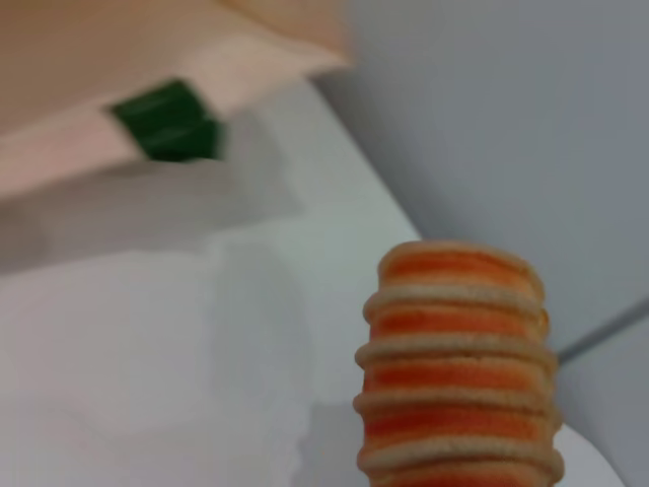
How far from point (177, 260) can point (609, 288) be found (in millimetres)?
239

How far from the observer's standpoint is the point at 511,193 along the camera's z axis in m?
0.390

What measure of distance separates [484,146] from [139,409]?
26.0cm

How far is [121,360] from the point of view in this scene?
270 mm

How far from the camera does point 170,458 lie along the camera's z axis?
259 millimetres

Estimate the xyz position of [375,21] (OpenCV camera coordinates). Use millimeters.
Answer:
(31, -158, 436)

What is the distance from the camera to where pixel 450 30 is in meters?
0.394

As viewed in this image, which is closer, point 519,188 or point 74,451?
point 74,451

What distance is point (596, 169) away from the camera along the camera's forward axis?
1.139 ft

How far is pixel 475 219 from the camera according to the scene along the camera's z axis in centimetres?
41.3

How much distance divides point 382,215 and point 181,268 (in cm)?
13.8

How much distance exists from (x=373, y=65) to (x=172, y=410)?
288mm

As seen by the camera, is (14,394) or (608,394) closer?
(14,394)

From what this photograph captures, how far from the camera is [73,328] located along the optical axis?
26.9 centimetres

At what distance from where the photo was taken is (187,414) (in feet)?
0.888

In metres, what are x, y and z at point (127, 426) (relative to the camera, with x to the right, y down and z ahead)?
(-0.085, 0.076, 0.258)

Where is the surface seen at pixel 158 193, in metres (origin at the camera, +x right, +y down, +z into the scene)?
(-0.091, -0.027, 0.323)

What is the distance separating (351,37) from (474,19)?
105 millimetres

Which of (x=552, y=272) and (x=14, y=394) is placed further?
(x=552, y=272)

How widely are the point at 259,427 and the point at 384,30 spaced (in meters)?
0.287

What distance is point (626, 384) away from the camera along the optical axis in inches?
13.70
